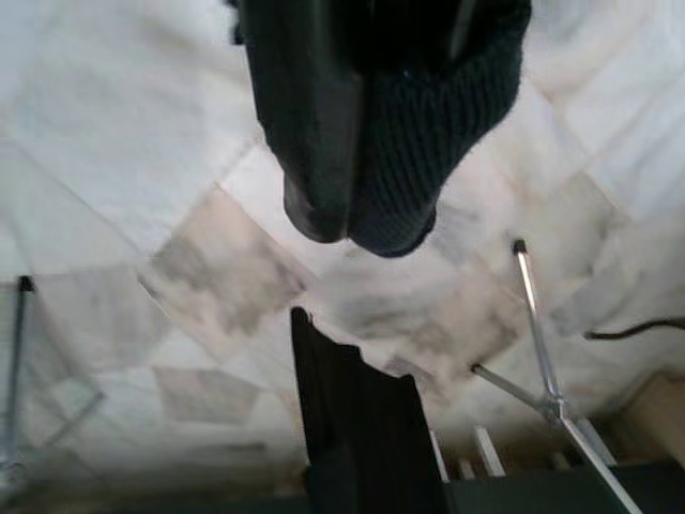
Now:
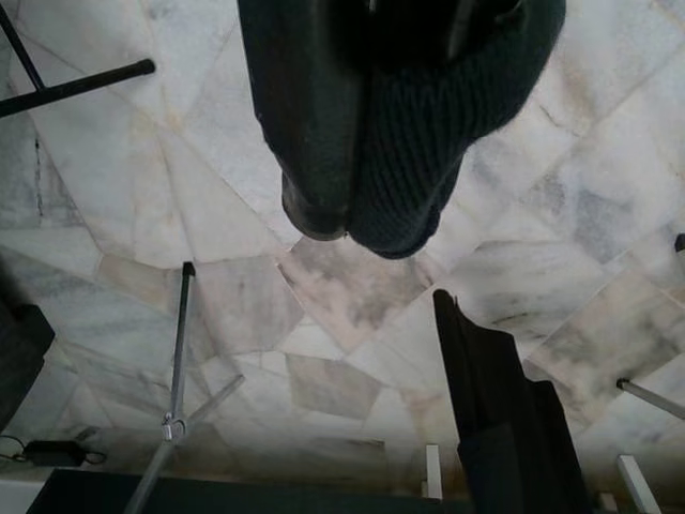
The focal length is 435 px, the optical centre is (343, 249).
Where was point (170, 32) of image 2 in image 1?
hidden
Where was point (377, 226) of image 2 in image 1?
on the gripper
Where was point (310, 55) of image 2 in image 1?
on the gripper
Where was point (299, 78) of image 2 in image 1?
on the gripper
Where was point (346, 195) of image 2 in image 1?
on the gripper
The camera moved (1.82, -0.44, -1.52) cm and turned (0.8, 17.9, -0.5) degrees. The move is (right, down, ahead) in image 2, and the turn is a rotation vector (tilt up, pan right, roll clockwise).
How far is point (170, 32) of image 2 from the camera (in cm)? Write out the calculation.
Same point in image 1: hidden, so can't triangulate
Estimated depth ≈ 73.1 cm
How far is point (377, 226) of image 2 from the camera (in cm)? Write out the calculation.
Same point in image 1: it moves with the camera, so can't triangulate
Estimated depth ≈ 6.8 cm
